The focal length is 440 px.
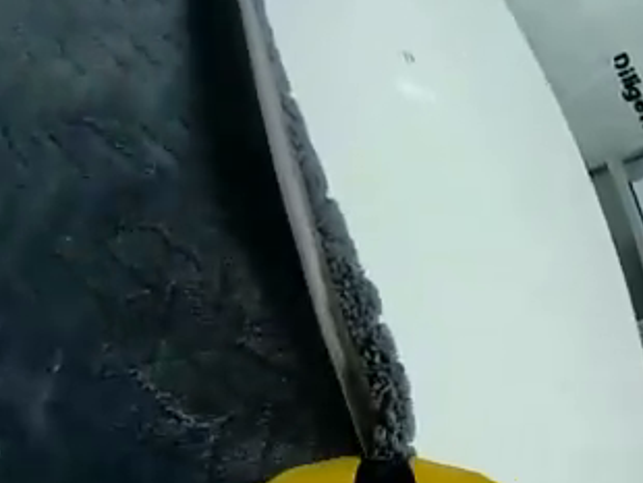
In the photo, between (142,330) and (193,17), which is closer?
(142,330)

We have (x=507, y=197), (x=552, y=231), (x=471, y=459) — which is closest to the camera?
(x=471, y=459)

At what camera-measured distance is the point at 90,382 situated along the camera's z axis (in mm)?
127

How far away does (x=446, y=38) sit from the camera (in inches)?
17.98

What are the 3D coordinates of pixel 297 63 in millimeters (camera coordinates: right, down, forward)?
(-18, -114, 264)

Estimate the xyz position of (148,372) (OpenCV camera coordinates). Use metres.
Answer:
(-0.063, 0.045, 0.142)

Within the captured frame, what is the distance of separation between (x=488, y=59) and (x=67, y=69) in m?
0.54

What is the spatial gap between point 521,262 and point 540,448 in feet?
0.57

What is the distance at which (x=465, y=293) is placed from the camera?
299 millimetres

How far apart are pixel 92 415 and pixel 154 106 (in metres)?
0.13

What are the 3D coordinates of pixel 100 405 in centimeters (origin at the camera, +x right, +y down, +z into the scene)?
(-7.6, 5.3, 12.7)

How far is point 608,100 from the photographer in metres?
1.82

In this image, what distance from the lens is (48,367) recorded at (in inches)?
4.71

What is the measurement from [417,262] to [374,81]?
0.14 m

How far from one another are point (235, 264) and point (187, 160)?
1.94 inches

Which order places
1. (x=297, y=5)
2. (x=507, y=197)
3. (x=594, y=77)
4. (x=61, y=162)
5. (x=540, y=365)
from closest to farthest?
(x=61, y=162)
(x=297, y=5)
(x=540, y=365)
(x=507, y=197)
(x=594, y=77)

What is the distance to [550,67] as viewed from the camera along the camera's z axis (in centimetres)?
198.5

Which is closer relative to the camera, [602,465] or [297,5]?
[297,5]

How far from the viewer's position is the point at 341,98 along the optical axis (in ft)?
0.92

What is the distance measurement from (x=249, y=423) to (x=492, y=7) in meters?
0.82

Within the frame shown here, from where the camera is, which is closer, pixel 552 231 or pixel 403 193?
pixel 403 193

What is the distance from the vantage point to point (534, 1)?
1.96 meters

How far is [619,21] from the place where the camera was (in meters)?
1.69
